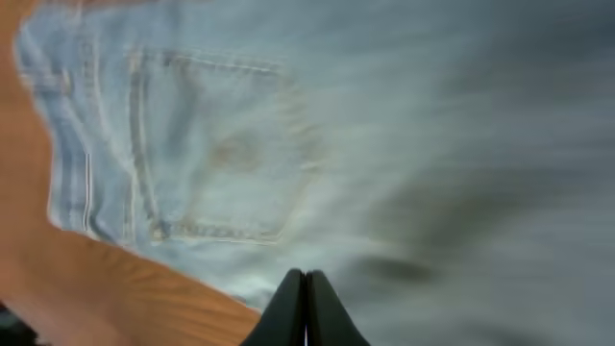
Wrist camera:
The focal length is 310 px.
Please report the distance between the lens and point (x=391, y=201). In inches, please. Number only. 6.8
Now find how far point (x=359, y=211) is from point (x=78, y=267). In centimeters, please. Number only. 43.6
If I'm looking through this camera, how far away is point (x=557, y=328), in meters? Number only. 0.143
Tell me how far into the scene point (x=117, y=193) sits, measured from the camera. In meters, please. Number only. 0.289
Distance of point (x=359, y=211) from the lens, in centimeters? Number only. 18.3
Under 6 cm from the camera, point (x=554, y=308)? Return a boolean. False
